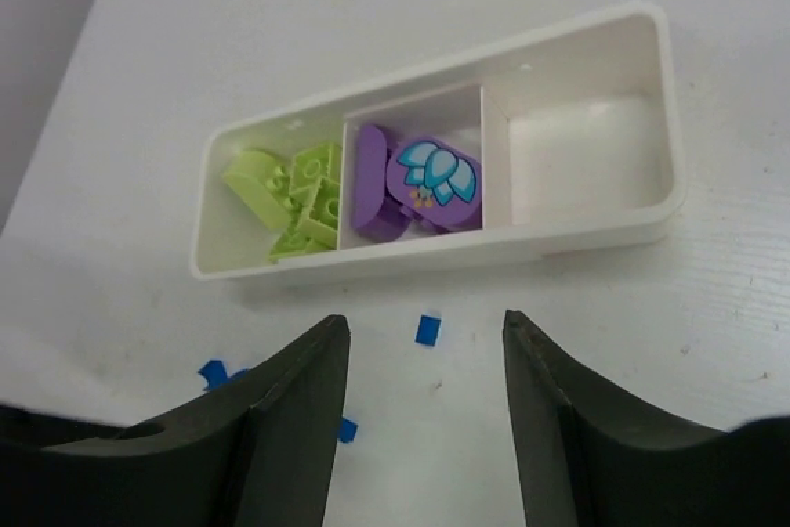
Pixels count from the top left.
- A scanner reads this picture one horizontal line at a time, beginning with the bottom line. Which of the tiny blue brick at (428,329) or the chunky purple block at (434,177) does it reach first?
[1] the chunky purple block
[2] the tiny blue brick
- 2
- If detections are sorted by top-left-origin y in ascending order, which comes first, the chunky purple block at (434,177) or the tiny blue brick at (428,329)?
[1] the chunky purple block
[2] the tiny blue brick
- 1
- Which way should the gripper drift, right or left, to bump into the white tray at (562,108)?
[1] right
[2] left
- 1
